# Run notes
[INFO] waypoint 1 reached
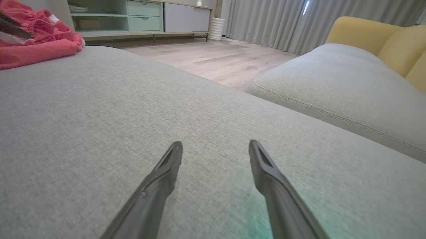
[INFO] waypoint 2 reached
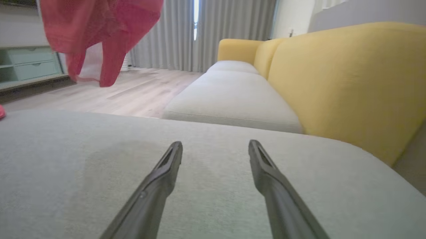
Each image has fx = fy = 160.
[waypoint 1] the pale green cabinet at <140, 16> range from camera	70.2 in
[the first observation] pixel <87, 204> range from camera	3.5 in
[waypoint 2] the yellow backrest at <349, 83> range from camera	18.3 in
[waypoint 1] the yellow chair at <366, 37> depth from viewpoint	70.0 in
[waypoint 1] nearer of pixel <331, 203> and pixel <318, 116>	pixel <331, 203>
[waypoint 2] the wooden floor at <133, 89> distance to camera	80.8 in
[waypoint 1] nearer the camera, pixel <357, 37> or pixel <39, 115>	pixel <39, 115>
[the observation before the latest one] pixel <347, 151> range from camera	6.4 in
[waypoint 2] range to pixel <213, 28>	127.2 in
